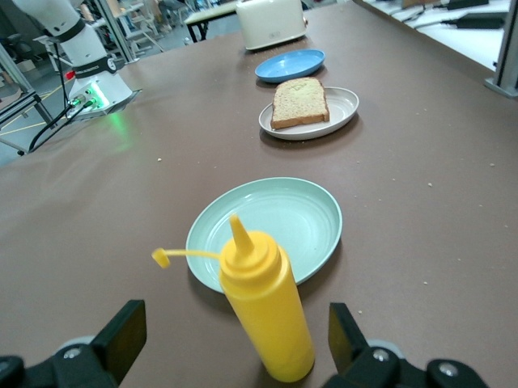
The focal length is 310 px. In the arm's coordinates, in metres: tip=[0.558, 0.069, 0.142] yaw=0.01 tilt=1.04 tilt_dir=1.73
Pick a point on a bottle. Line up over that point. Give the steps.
Bottle: pixel (256, 275)
Spot straight below the gripper: below the picture
Gap right in the picture ≈ 0.008 m
Gap up in the picture ≈ 0.022 m
Picture right, in the arm's axes = (cos(yaw), sin(yaw)) = (cos(0.01), sin(0.01)) = (1.000, 0.010)
Picture up, in the arm's axes = (-sin(yaw), cos(yaw)) = (-0.010, 1.000)
Move = gap right * picture right + gap up * picture up = 0.008 * (1.000, 0.010) + 0.022 * (-0.010, 1.000) = (0.008, 0.022) m
Target = tip + move = (0.558, 0.069) + (0.008, 0.022) = (0.566, 0.091) m
Distance to move = sqrt(0.008^2 + 0.022^2) = 0.023 m
Already lined up (within 0.02 m)? 0.023 >= 0.02, so no
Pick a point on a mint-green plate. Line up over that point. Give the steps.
Mint-green plate: pixel (295, 210)
Spot straight below the gripper: below the picture
Gap right in the picture ≈ 0.026 m
Gap up in the picture ≈ 0.231 m
Picture right, in the arm's axes = (cos(yaw), sin(yaw)) = (cos(0.01), sin(0.01)) = (1.000, 0.010)
Picture up, in the arm's axes = (-sin(yaw), cos(yaw)) = (-0.010, 1.000)
Move = gap right * picture right + gap up * picture up = 0.026 * (1.000, 0.010) + 0.231 * (-0.010, 1.000) = (0.024, 0.231) m
Target = tip + move = (0.558, 0.069) + (0.024, 0.231) = (0.582, 0.300) m
Distance to move = sqrt(0.024^2 + 0.231^2) = 0.232 m
Already lined up (within 0.02 m)? 0.232 >= 0.02, so no
